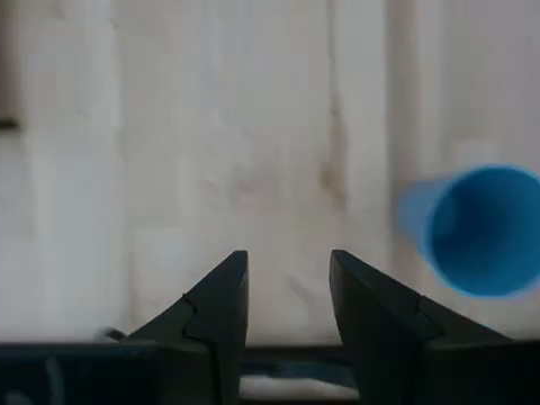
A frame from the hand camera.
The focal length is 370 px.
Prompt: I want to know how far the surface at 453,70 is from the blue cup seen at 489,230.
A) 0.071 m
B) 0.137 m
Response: B) 0.137 m

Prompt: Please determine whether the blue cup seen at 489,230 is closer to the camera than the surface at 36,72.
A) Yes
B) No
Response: A) Yes

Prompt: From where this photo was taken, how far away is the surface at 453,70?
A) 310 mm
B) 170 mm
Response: A) 310 mm

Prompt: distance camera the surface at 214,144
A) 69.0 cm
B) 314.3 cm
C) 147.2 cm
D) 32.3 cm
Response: D) 32.3 cm

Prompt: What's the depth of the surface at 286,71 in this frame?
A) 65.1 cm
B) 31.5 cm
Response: B) 31.5 cm

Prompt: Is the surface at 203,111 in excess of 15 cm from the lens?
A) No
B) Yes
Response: B) Yes

